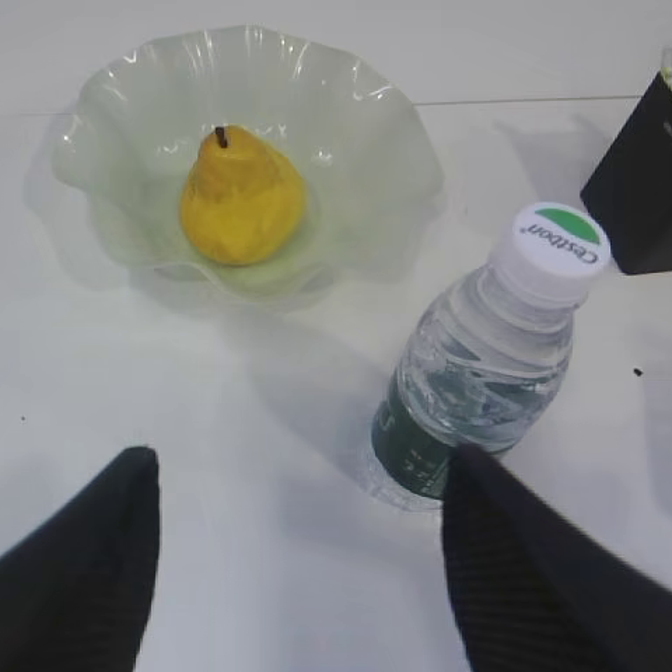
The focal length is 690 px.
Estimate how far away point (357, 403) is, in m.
0.371
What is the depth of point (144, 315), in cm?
39.0
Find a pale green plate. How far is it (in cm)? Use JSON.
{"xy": [308, 97], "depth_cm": 45.5}
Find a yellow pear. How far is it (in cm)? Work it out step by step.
Location: (242, 202)
Endpoints: (213, 258), (269, 145)
Size in the image = √((269 − 213)² + (258 − 145)²) = 126 px
Actual size ≈ 6.9 cm
Depth = focal length × actual size / size in the image = 690 × 6.9 / 126 = 37.8 cm
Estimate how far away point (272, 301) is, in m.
0.403
